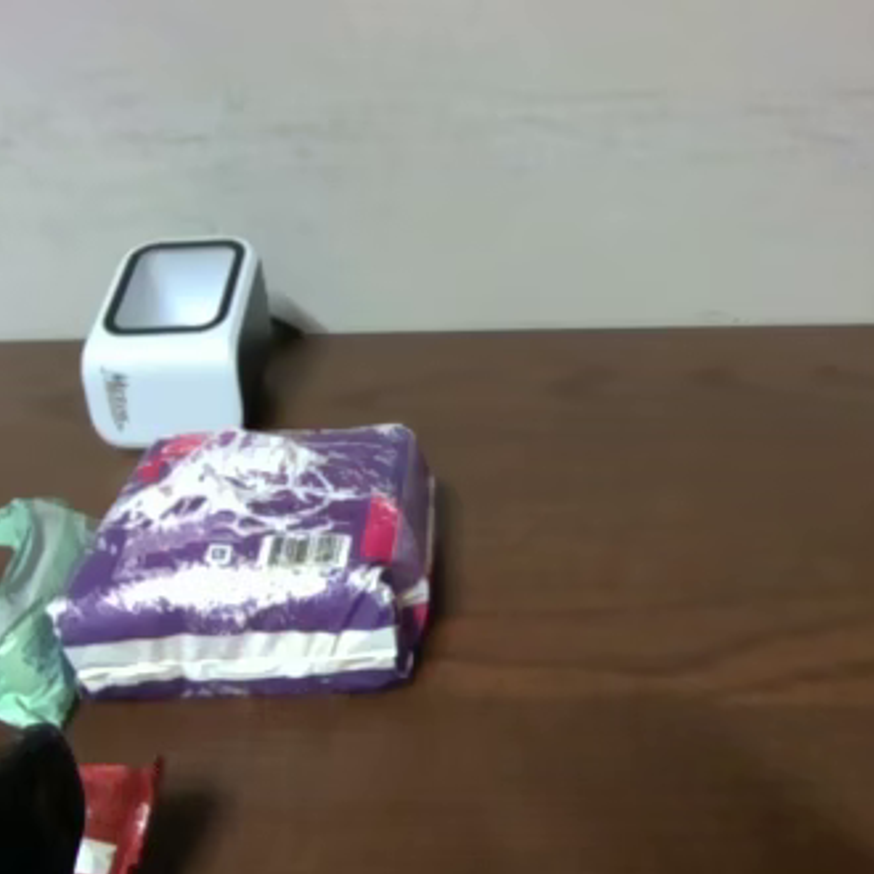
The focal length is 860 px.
Suppose a cable pulls the white barcode scanner and the purple packet at (x=247, y=586) toward the lens at the same speed. Does the purple packet at (x=247, y=586) arrive first?

yes

When the white barcode scanner is dragged toward the photo's centre, which side of it leads, right or left?

right

For the longest reach from an image edge to the white barcode scanner, should the arm enter from the left or right edge?

right

Judging sizes from this photo as if everything were the same distance away, would you underestimate or overestimate the size of the white barcode scanner relative to the purple packet at (x=247, y=586)?

underestimate

Sorting the image centre and the purple packet at (x=247, y=586) by x descending, which comes first, the centre or the object?

the centre

